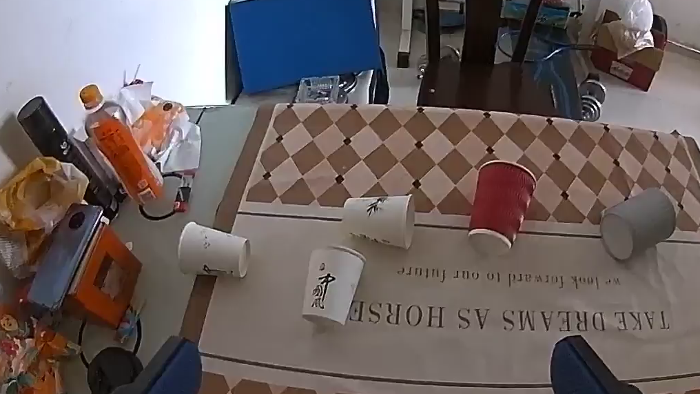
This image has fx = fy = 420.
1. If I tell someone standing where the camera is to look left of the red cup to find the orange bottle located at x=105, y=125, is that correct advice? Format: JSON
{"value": "yes"}
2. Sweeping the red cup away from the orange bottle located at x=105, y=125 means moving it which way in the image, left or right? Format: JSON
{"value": "right"}
